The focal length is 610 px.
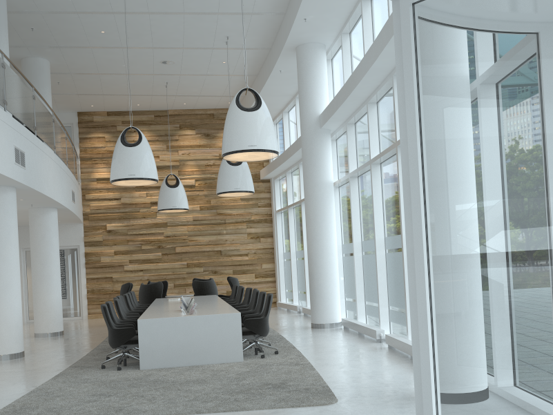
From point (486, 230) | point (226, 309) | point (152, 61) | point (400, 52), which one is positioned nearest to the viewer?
point (486, 230)

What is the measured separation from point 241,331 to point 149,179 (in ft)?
12.2

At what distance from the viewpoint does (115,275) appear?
19752 mm

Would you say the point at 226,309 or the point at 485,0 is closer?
the point at 485,0

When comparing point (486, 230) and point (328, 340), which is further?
point (328, 340)

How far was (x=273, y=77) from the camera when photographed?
15807mm

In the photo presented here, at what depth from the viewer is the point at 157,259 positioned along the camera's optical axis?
20.0m

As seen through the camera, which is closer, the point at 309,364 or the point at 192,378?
the point at 192,378

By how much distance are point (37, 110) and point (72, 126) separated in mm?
7803

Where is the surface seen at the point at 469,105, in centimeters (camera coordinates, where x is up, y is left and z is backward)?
(61, -116, -372)

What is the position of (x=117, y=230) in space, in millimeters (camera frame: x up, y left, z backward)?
(-769, 5177, -19918)

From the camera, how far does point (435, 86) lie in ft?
12.8

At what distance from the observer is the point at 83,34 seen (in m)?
13.8

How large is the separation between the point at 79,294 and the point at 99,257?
4.47 ft

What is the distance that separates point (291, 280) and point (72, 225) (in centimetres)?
733

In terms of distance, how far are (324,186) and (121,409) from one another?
25.9 ft

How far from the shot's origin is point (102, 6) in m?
12.5

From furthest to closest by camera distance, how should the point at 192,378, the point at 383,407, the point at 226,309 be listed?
the point at 226,309 > the point at 192,378 > the point at 383,407

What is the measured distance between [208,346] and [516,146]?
20.8ft

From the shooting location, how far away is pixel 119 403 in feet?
21.3

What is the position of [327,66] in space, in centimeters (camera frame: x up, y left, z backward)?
(323, -118, -1439)

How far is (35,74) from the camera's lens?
15.0 m

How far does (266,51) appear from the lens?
15506mm
